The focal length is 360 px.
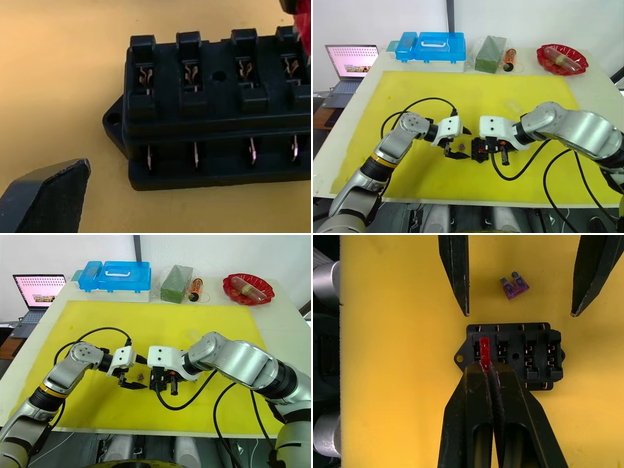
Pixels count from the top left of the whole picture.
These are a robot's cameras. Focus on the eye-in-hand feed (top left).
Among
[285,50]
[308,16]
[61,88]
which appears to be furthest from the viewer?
[61,88]

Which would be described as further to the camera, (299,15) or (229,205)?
(229,205)

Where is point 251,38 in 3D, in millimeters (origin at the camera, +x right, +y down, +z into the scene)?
(32, -26, 118)

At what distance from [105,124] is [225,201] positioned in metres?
0.053

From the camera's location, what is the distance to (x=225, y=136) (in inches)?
4.46

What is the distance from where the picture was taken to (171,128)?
0.113 metres

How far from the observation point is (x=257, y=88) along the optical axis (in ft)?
0.368

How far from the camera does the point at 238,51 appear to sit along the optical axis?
0.120 metres

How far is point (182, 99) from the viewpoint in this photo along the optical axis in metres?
0.111

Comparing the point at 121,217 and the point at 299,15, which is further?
the point at 121,217

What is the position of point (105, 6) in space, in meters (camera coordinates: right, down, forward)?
(-0.024, -0.055, 0.186)

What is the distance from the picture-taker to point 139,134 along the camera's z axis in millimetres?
115

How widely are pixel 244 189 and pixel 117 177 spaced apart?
0.047 m

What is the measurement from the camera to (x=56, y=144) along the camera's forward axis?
0.144 m

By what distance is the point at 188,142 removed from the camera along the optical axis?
0.377 feet

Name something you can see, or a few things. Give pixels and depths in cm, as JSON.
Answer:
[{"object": "black fuse box", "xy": [221, 110], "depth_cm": 11.2}]

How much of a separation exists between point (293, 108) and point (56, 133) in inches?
3.58

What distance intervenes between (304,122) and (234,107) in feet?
0.074
